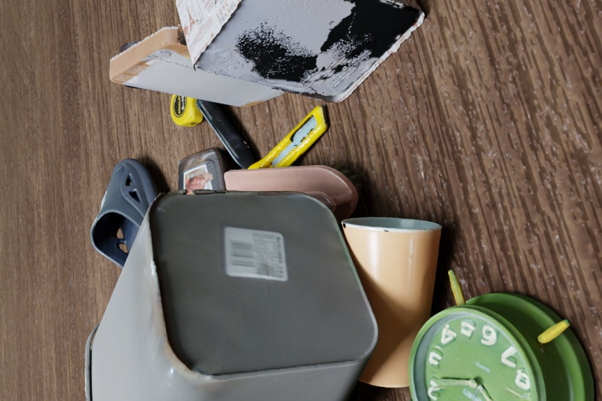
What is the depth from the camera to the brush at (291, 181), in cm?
60.2
